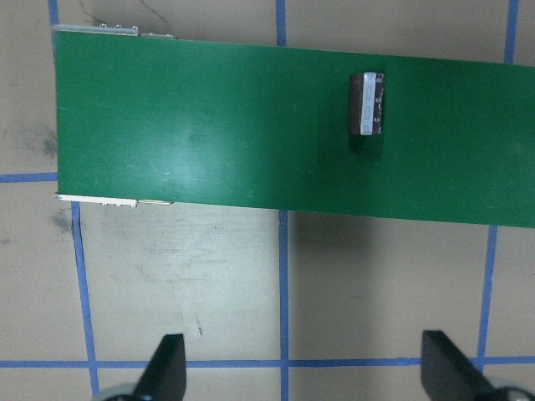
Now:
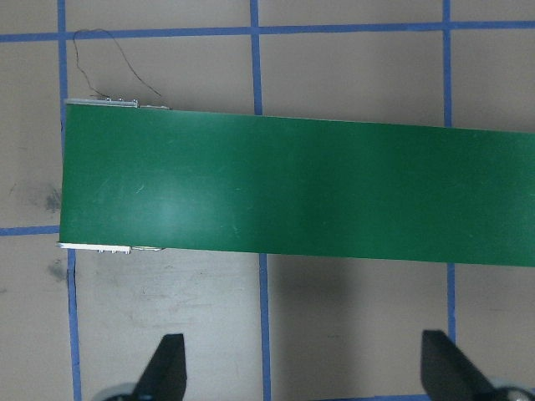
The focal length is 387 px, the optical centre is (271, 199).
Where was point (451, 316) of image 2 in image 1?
[488, 279]
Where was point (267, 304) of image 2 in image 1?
[287, 261]
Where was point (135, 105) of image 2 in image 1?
[135, 33]
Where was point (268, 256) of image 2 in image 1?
[289, 211]
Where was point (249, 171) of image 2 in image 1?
[270, 115]
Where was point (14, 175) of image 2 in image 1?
[7, 116]
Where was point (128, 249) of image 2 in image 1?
[134, 202]
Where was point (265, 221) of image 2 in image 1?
[287, 174]
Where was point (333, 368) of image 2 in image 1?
[355, 329]
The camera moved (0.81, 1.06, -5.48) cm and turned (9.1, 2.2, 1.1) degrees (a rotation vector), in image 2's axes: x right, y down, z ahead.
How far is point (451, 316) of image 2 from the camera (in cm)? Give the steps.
Match in image 1: (488, 279)
Lens distortion: small
Without the rotation = (488, 279) rotated by (-9.1, -2.2, -1.1) degrees = (480, 339)
Parallax in x = 480 - 451 = 29 px
Pixels from centre = 480 - 271 = 209 px
Depth = (focal length * move right - pixels from centre * move ahead) / parallax = (387 * 0.81 - 209 * (-5.48)) / 29 = (313.47 - (-1145.32)) / 29 = 1458.79 / 29 = 50.3 cm
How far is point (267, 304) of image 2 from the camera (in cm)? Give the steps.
Match in image 1: (287, 261)
Lens distortion: small
Without the rotation = (287, 261) rotated by (-9.1, -2.2, -1.1) degrees = (274, 326)
Parallax in y = 326 - 304 = 22 px
Pixels from centre = 326 - 199 = 127 px
Depth = (focal length * move down - pixels from centre * move ahead) / parallax = (387 * 1.06 - 127 * (-5.48)) / 22 = (410.22 - (-695.96)) / 22 = 1106.18 / 22 = 50.3 cm
